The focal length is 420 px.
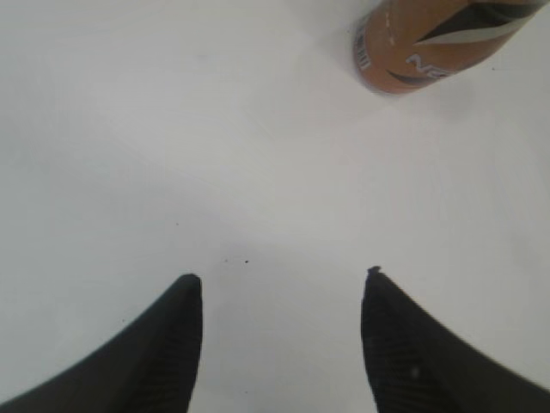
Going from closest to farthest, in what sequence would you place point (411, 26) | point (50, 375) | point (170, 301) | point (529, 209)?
point (170, 301) → point (411, 26) → point (50, 375) → point (529, 209)

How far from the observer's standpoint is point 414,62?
21.3cm

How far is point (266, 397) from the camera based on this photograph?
0.27 meters

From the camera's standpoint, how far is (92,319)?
248mm

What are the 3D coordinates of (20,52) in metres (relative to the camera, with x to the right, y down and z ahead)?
(-0.141, -0.078, 0.236)

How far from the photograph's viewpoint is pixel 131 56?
0.25m

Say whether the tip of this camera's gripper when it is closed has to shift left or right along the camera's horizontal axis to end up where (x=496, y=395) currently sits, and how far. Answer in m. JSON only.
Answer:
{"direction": "right", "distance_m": 0.032}

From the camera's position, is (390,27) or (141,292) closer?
(390,27)

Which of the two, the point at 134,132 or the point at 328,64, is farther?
the point at 328,64

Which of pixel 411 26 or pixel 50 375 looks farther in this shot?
pixel 50 375

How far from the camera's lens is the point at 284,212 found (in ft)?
0.88

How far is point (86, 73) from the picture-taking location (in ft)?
0.80

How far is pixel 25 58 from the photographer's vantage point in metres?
0.24

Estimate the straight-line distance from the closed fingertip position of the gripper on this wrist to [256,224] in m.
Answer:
0.14

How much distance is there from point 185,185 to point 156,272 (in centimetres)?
5.5

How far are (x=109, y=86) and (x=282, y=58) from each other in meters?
0.10

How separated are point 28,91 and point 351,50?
0.631 ft

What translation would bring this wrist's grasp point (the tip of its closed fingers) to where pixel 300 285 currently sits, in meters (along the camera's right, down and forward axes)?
(0.014, 0.027, 0.151)

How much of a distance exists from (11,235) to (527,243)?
332 millimetres

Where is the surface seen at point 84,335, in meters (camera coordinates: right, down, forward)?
(-0.111, 0.083, 0.248)

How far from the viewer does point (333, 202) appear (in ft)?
0.90

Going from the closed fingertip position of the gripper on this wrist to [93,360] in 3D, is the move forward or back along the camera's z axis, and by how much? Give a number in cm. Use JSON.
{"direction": "back", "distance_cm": 4.4}

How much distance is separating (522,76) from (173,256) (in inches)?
10.43

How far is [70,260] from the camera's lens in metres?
0.24

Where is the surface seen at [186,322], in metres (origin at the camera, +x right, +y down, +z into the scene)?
(-0.021, 0.030, 0.100)

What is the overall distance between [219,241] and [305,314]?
73mm

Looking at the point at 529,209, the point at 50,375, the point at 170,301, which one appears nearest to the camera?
the point at 170,301
